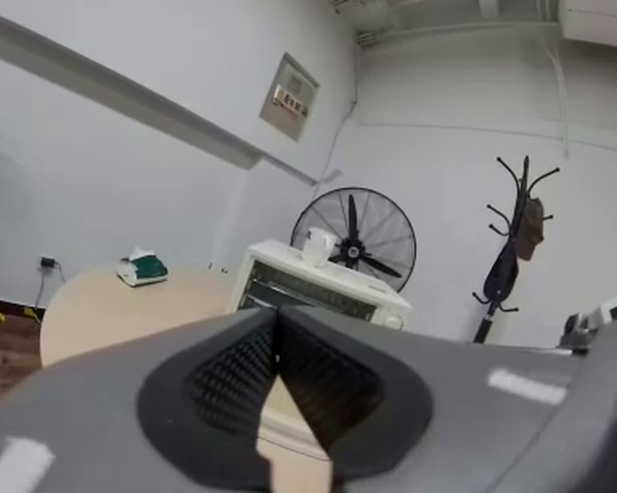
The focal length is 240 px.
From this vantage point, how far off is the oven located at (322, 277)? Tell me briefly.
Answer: Close to 57.6cm.
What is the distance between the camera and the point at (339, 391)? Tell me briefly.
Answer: The camera is 7.9cm from the point at (339, 391).
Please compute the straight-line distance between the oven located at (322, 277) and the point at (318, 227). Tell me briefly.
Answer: Roughly 94.0cm in a straight line.
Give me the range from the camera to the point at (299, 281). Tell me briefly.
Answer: Its depth is about 62.6cm.
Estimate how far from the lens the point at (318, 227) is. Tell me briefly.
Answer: The point at (318, 227) sits about 149.6cm away.
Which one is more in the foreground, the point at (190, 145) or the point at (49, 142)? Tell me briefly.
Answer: Should be the point at (49, 142).
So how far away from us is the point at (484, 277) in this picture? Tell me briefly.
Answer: I'd estimate 140.0cm.
